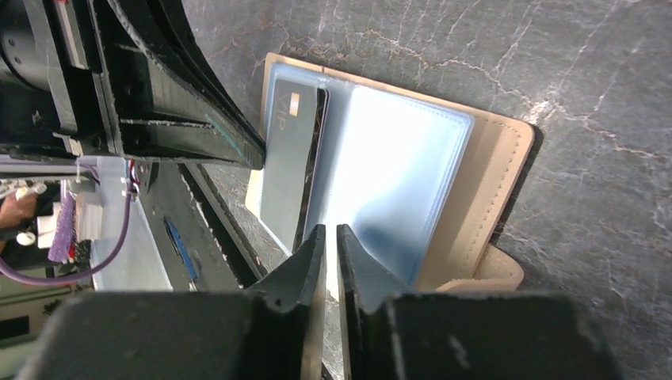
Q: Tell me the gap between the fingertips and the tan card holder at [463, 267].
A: Distance is 5.6 cm.
